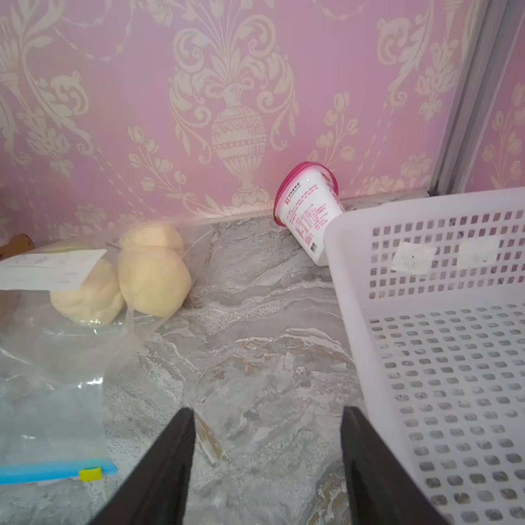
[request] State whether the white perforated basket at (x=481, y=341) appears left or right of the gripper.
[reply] Right.
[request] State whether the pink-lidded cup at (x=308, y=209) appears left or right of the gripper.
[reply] Right.
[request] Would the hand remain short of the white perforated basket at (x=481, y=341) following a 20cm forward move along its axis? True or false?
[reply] false
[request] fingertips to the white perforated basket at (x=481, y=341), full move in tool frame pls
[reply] Right by 20.5cm, down by 10.4cm and forward by 15.7cm.
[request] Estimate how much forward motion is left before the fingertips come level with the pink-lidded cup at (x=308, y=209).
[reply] Approx. 28.8cm.
